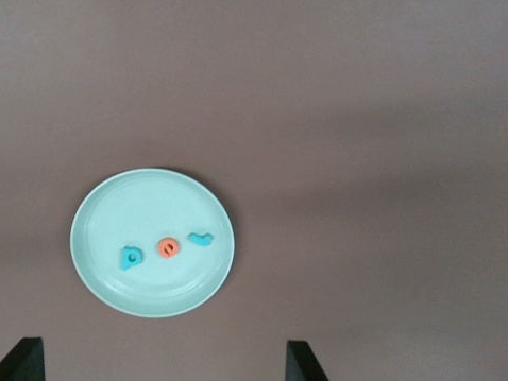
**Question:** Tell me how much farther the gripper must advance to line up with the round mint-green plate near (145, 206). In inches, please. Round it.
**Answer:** 13 in more.

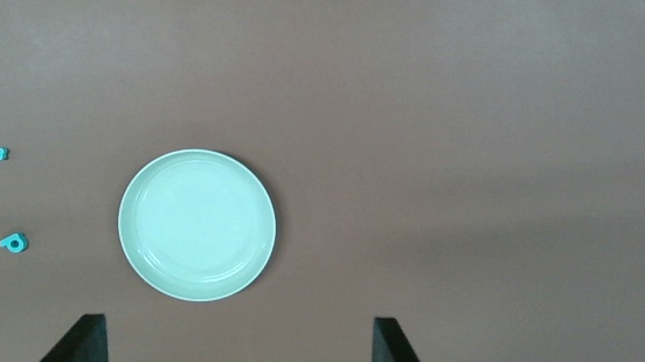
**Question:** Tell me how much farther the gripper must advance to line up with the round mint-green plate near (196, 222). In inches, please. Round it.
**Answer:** 16 in more.

